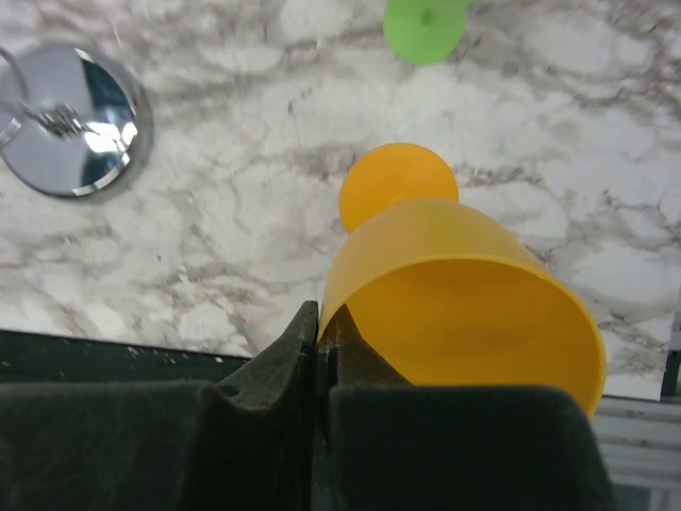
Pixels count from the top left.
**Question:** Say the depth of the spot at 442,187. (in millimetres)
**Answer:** 250 mm

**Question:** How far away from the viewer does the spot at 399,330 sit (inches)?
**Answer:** 7.0 in

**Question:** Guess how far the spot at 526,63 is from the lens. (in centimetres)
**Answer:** 38.5 cm

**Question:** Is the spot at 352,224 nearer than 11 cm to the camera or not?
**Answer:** No

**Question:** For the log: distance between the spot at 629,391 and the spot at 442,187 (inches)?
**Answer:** 13.1 in

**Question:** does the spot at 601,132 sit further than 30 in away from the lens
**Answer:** No

